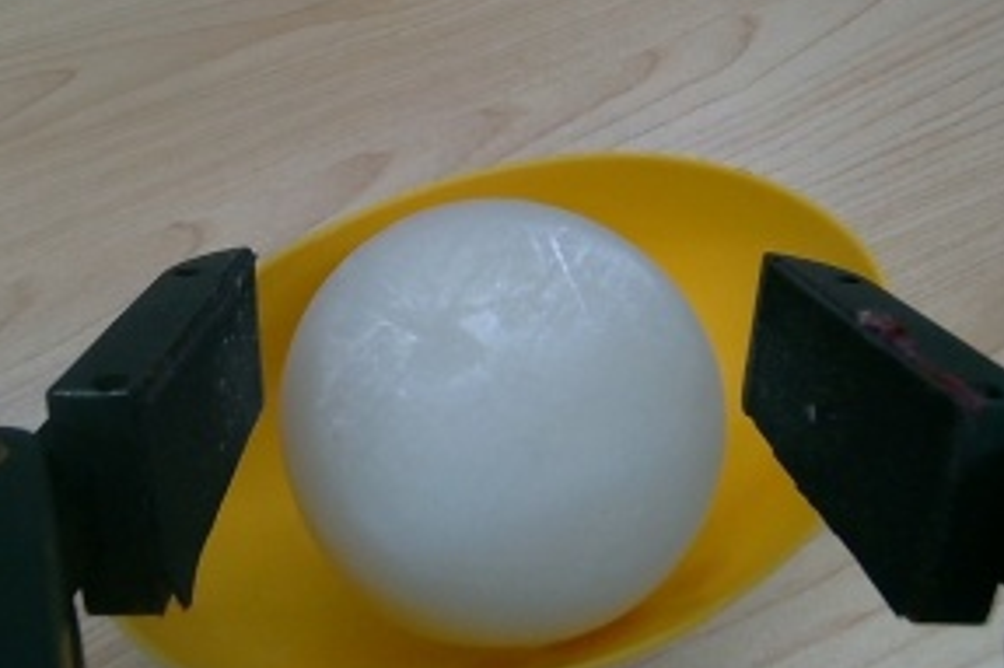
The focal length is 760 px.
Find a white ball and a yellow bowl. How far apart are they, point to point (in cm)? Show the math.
White ball: at (505, 407), depth ≈ 10.2 cm
Yellow bowl: at (732, 222), depth ≈ 13.5 cm
Offset in the image plane ≈ 5.1 cm
Depth offset = 13.5 - 10.2 = 3.3 cm
Straight-line distance = √(offset in the image plane² + depth offset²) = √(5.1² + 3.3²) = 6.1 cm
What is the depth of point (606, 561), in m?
0.097
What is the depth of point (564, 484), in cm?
9.8
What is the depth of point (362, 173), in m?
0.197
